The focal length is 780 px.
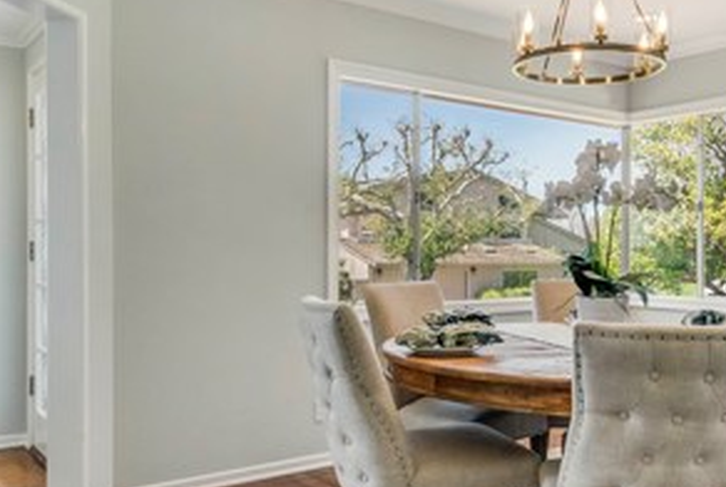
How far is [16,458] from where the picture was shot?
460 centimetres

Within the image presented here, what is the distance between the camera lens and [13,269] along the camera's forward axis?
487 centimetres

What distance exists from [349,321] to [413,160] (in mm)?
2431

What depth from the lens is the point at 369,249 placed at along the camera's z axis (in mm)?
4300

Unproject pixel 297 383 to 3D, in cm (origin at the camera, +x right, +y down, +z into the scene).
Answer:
(-31, 70, 399)

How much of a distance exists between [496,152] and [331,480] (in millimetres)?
2196

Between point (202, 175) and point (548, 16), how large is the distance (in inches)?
83.7

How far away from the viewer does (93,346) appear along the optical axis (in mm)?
3410

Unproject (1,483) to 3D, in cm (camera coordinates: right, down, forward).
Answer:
(-173, 118, 412)

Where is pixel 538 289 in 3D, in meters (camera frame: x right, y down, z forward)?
(0.85, 0.22, 3.68)

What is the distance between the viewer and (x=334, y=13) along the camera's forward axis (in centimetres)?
411

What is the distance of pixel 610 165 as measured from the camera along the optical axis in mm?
2525

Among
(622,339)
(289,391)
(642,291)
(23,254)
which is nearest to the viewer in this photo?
(622,339)

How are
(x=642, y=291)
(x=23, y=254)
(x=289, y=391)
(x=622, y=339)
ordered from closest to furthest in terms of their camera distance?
(x=622, y=339), (x=642, y=291), (x=289, y=391), (x=23, y=254)

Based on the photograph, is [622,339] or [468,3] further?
[468,3]

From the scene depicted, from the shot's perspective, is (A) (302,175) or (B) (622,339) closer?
(B) (622,339)

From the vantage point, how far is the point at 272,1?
3.93 meters

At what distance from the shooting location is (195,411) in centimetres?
372

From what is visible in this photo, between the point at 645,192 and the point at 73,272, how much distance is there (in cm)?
227

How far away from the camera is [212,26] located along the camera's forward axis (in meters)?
3.77

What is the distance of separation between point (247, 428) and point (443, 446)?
168 centimetres

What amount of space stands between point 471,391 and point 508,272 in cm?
270

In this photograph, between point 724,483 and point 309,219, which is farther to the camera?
point 309,219
